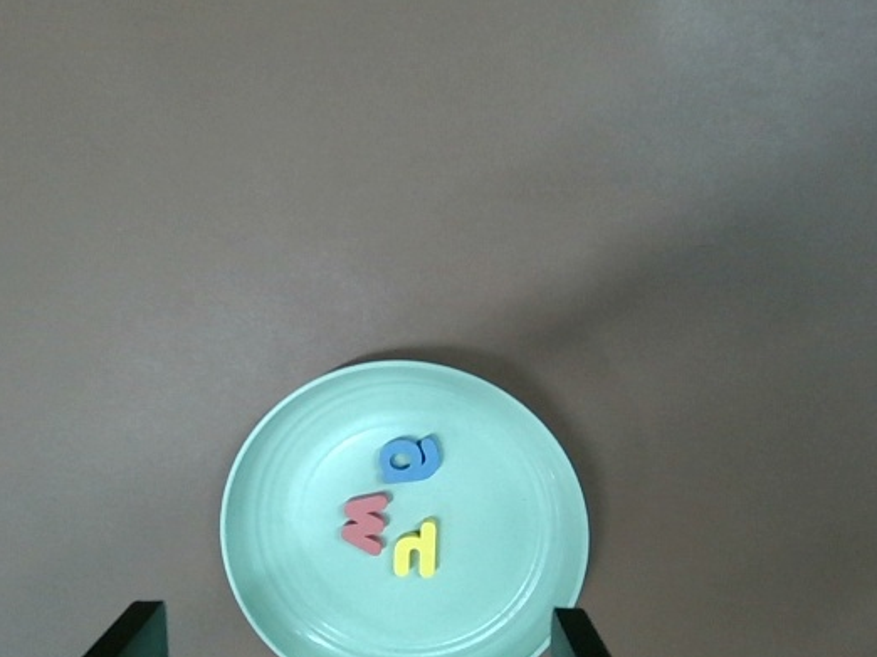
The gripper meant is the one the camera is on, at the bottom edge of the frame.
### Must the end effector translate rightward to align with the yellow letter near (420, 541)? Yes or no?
yes

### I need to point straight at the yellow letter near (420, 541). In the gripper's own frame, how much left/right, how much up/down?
Move the gripper 2.1 cm right and 3.9 cm down.

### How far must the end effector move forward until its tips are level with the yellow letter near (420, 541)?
Still 20.0 cm.

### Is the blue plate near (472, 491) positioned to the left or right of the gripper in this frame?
It's right for the blue plate near (472, 491).

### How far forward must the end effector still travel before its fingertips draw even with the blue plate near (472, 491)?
About 20.0 cm along the axis.

